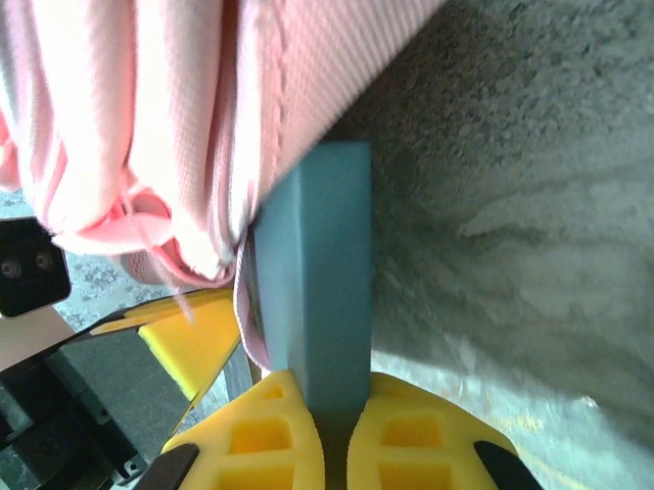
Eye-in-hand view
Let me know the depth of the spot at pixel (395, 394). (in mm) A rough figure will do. 80 millimeters
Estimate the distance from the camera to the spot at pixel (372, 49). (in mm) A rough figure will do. 61 millimeters
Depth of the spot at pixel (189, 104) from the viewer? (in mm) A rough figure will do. 71 millimeters
